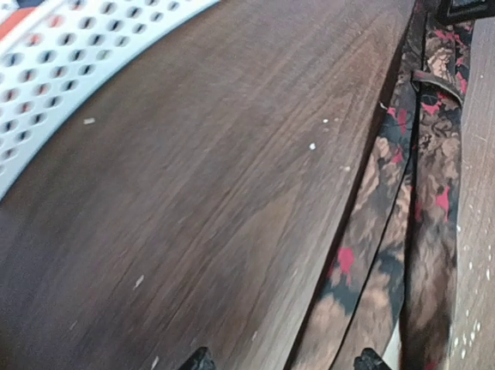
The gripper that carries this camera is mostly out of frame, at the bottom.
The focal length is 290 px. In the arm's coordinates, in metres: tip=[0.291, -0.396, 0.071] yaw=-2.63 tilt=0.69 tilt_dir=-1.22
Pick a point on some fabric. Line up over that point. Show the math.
Fabric: at (393, 270)
Spot straight below the gripper: (271, 336)
Offset right in the image ~ 0.072 m
Offset up in the image ~ 0.036 m
Image right, in the arm's axes = (cos(yaw), sin(yaw)) = (cos(-2.63), sin(-2.63)) = (-0.872, -0.490)
Image up, in the arm's axes = (-sin(yaw), cos(yaw)) = (0.490, -0.872)
Move = offset right * image right + offset up * image up = 0.072 * (-0.872, -0.490) + 0.036 * (0.490, -0.872) = (-0.045, -0.067) m
Target = tip + move = (0.291, -0.396) + (-0.045, -0.067) = (0.246, -0.463) m
Length of the move = sqrt((-0.045)**2 + (-0.067)**2) = 0.081 m
Lined up before the move (within 0.02 m)? 0.081 >= 0.02, so no
